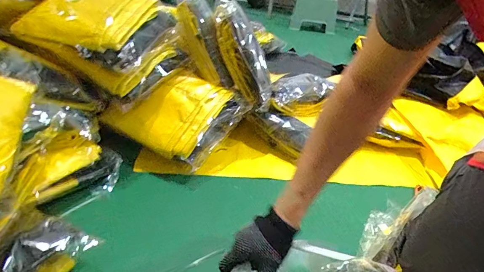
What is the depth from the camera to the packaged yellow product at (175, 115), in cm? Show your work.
Opposite edges: (112, 104), (205, 159)
Real size across the line of sight ≈ 25.6 cm
Size in pixels = √((205 − 112)² + (159 − 104)²) = 108 px
Focal length ≈ 320 px
Distance = focal length × real size ÷ size in pixels = 320 × 25.6 ÷ 108 = 75.9 cm
